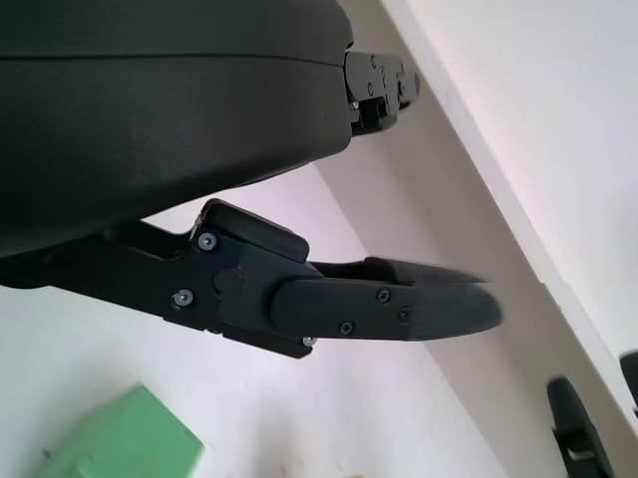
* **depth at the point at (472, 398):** 0.723 m
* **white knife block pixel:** not in the image
